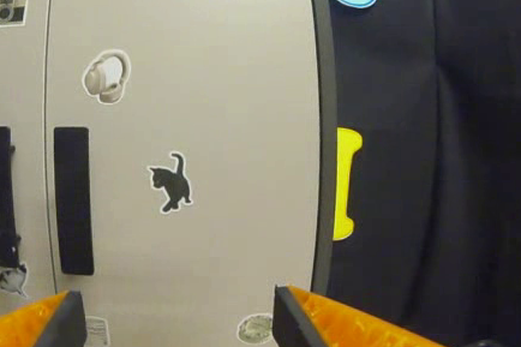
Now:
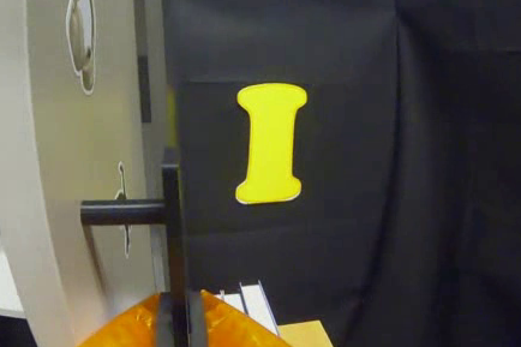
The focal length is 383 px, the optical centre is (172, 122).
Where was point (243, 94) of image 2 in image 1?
hidden
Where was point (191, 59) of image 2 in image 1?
hidden
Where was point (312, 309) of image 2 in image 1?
hidden
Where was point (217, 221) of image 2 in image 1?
hidden
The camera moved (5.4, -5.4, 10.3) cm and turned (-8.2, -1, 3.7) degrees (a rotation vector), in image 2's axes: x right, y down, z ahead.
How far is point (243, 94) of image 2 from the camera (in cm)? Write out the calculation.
Same point in image 1: hidden, so can't triangulate
Estimated depth ≈ 78.3 cm
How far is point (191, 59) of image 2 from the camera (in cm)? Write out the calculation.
Same point in image 1: hidden, so can't triangulate
Estimated depth ≈ 75.4 cm
